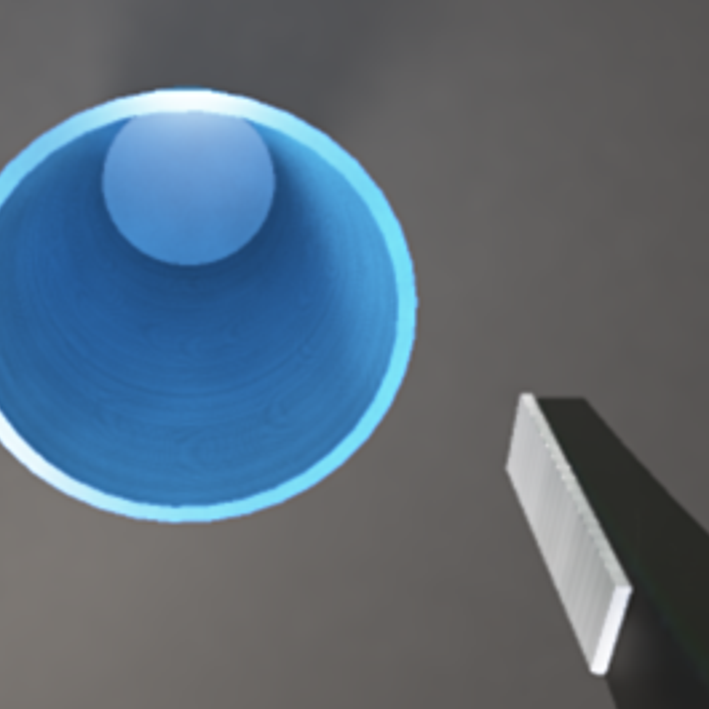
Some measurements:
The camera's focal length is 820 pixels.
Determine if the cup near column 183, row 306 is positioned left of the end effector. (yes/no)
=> Yes
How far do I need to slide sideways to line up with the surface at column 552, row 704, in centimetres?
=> My estimate is 12.3cm to the right.
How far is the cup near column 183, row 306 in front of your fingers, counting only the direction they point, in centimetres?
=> 10.7cm or so.
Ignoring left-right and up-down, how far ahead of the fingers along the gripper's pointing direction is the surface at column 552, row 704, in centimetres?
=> 11.0cm more.
